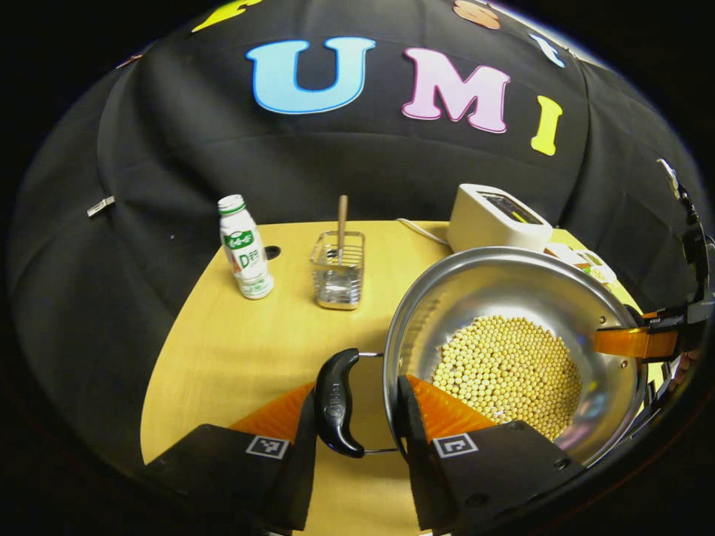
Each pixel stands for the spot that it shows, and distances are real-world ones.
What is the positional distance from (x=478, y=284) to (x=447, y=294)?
0.139 feet

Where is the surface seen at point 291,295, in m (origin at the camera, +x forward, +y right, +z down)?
(0.411, -0.116, 0.055)

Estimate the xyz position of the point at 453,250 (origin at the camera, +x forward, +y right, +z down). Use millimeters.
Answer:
(543, 227, -48)

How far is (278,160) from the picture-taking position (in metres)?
0.57

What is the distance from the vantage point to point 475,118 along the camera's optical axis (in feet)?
1.77

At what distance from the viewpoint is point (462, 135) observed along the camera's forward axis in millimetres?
588

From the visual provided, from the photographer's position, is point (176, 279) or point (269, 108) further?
point (176, 279)

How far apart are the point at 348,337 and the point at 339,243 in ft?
0.57

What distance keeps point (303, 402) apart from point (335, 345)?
23.4 cm

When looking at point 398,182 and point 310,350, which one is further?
point 398,182

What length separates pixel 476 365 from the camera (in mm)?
194

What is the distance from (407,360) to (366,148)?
0.63 metres

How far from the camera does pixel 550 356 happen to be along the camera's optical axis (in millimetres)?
188

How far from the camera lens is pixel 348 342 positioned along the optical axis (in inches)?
13.31

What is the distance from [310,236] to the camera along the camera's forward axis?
1.917 ft

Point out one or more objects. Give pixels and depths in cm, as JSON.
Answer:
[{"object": "drink bottle", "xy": [245, 249], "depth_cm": 32.8}, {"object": "steel pot", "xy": [510, 294], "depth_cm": 23.3}, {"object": "wooden-handled utensil", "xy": [342, 220], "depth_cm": 40.0}, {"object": "wooden table", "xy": [234, 350], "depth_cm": 30.5}]

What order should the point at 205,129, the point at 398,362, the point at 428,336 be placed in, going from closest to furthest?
the point at 398,362
the point at 428,336
the point at 205,129

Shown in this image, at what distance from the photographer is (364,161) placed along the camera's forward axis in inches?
24.74
